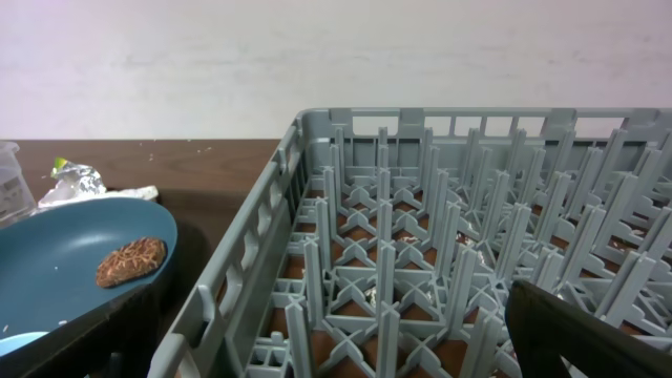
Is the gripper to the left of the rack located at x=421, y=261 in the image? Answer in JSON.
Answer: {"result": true}
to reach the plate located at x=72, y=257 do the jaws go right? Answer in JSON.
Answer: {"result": false}
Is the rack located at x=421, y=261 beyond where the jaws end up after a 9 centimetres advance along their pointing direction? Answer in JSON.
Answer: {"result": true}
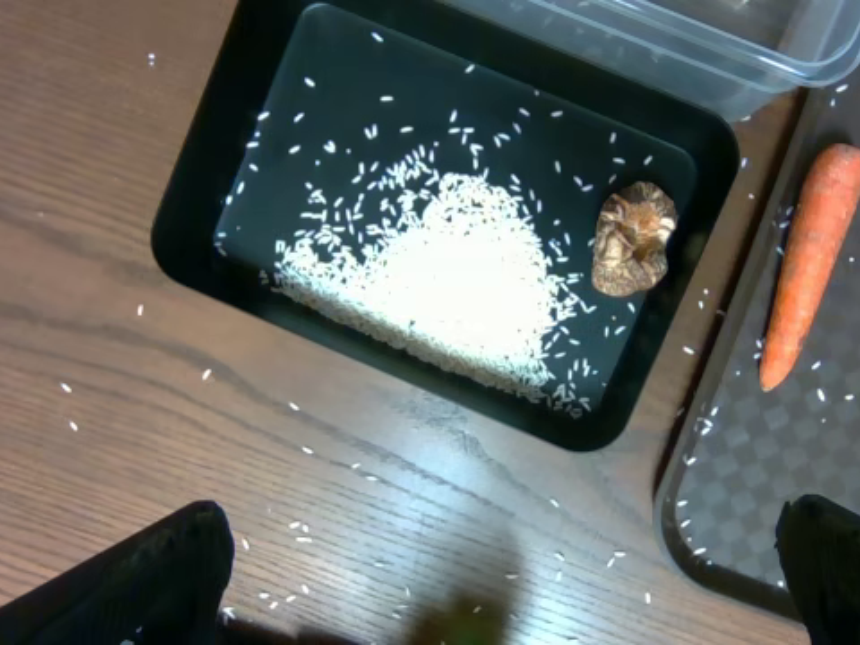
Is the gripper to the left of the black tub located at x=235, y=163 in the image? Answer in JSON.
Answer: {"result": false}
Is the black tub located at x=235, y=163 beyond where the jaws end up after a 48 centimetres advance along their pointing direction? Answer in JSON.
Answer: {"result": false}
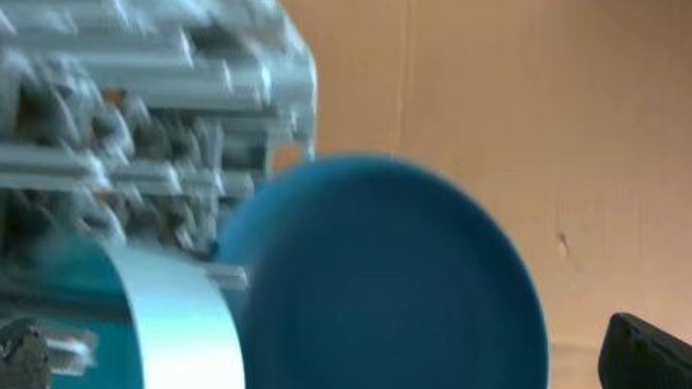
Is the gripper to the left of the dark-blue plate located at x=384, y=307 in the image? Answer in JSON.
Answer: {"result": true}
